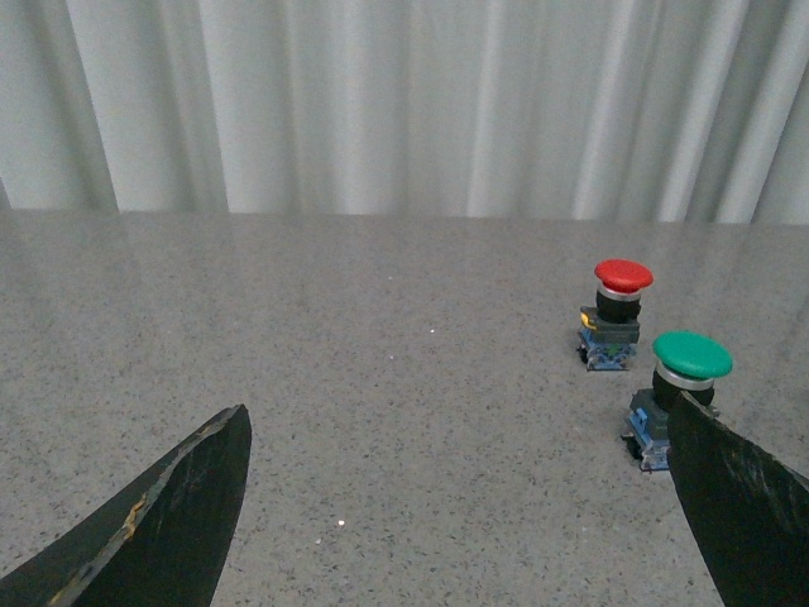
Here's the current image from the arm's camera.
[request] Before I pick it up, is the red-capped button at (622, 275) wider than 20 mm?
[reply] Yes.
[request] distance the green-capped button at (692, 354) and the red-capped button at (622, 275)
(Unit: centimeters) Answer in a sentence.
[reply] The 3D distance between the green-capped button at (692, 354) and the red-capped button at (622, 275) comes to 8.9 cm.
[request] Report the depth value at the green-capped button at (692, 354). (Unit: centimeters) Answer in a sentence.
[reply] Along the camera's viewing axis, the green-capped button at (692, 354) is 26.3 cm out.
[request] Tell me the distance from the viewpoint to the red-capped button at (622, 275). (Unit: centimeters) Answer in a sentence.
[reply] From where the picture was taken, the red-capped button at (622, 275) is about 33.9 cm away.
